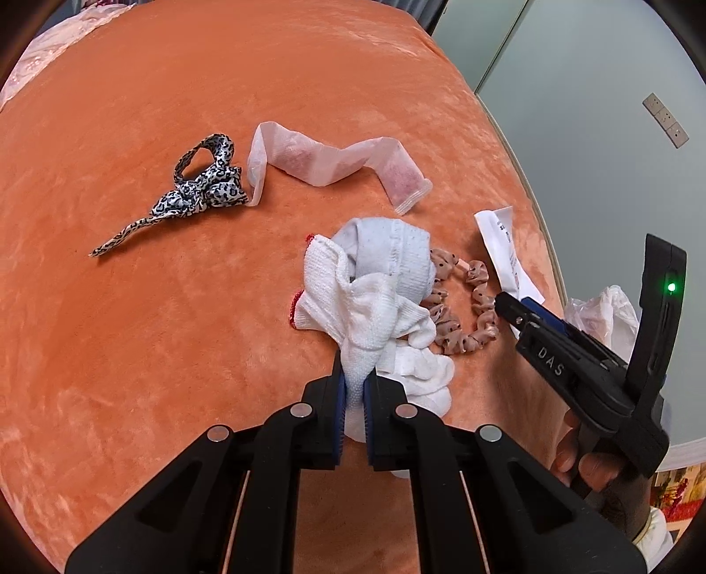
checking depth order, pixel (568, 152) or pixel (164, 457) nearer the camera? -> Pixel (164, 457) is in front.
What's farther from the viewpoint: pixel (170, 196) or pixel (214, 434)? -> That would be pixel (170, 196).
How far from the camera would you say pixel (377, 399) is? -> Around 3.4 inches.
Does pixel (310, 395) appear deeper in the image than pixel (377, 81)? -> no
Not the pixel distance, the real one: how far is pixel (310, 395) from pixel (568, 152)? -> Around 56.5 inches, point to point.
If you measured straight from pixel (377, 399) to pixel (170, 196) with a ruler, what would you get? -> Close to 7.0 inches.
